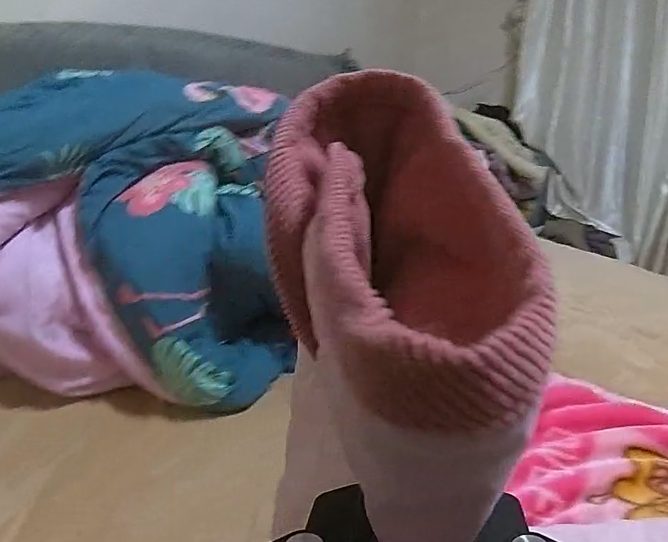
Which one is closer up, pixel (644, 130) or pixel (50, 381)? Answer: pixel (50, 381)
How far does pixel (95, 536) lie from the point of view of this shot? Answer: ~0.37 meters
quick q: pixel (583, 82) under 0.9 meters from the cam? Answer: no
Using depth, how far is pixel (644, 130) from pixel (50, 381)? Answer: ~2.63 meters
